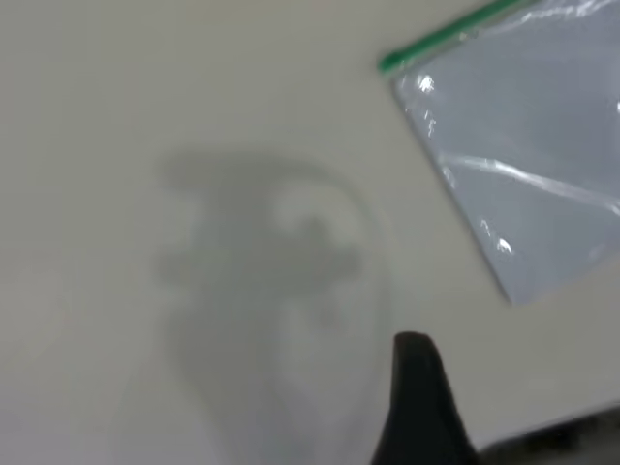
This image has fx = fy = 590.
Quick one: depth of point <505, 163>? (Unit: centimetres) Reply in plain English. The distance between the lens and point <505, 163> is 51.1 centimetres.
What's the range from the camera to point <22, 162>? (Unit: centimetres) Reply in plain English. The camera sees point <22, 162> at a depth of 49.2 centimetres.
Work out how far point <38, 131> is from the camera's viewpoint. (Unit: centimetres) Reply in plain English. Point <38, 131> has a depth from the camera of 49.0 centimetres.
Now find how far point <96, 87> is from point <15, 164>. (Unit: centimetres) Reply in plain English. The distance of point <15, 164> from point <96, 87> is about 9.2 centimetres.
How much distance separates the camera from point <196, 140>? (Unit: centimetres) Reply in plain English. The distance from the camera to point <196, 140> comes out to 49.8 centimetres.
Are the camera and point <96, 87> separated by more than 30 centimetres? Yes.
